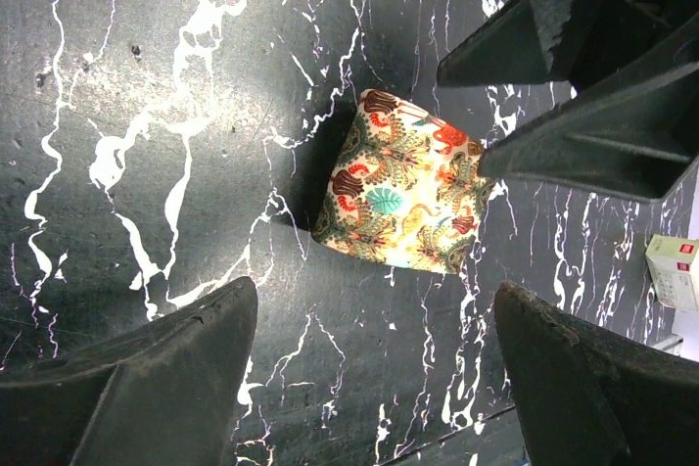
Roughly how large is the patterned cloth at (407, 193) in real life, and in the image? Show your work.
Physical size ≈ 6.9 cm
Endpoints: (382, 262), (435, 118)
Apparent size = √((435 - 382)² + (262 - 118)²) = 153 px
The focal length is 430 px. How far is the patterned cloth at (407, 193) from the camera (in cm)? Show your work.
Depth = focal length × physical size / apparent size = 430 × 6.9 / 153 = 19.4 cm
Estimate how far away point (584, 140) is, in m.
0.166
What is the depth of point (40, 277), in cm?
15.5
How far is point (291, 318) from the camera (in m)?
0.225
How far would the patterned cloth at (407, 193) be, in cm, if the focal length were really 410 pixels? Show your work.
Depth = focal length × physical size / apparent size = 410 × 6.9 / 153 = 18.5 cm
